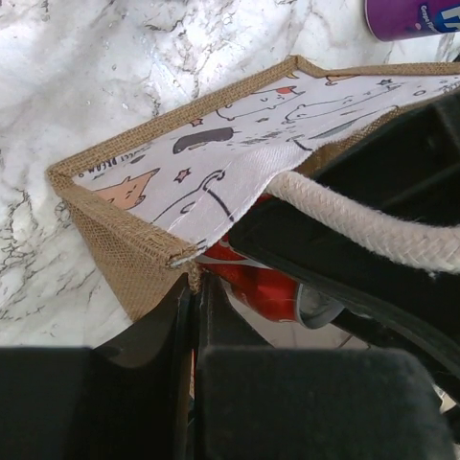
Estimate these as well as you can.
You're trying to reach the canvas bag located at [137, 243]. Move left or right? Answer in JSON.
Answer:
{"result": "left"}
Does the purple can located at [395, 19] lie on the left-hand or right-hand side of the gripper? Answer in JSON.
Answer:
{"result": "right"}
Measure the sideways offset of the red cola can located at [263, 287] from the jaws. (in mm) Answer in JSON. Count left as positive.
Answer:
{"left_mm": -26}
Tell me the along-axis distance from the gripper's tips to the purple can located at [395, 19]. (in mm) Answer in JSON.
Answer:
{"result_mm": 260}
